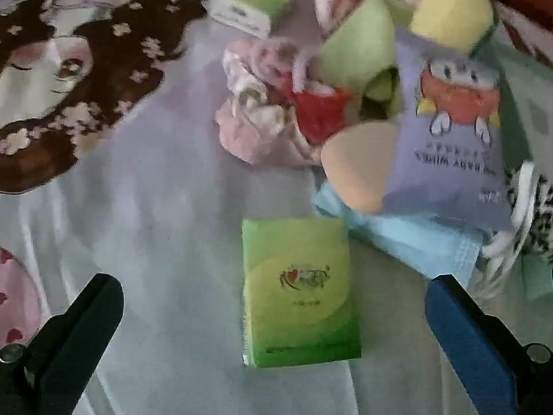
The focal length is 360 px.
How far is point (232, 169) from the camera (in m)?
0.183
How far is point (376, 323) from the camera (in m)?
0.157
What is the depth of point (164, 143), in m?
0.184
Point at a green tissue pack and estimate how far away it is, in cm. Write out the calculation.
Location: (300, 315)
Endpoints: (243, 294), (351, 290)
Span in pixels = sqrt((351 - 243)**2 + (294 - 290)**2) = 108 px
Physical span ~ 4.4 cm
Depth = focal length * physical span / span in pixels = 360 * 4.4 / 108 = 14.7 cm
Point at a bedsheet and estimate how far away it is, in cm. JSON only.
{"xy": [51, 149], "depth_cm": 16.8}
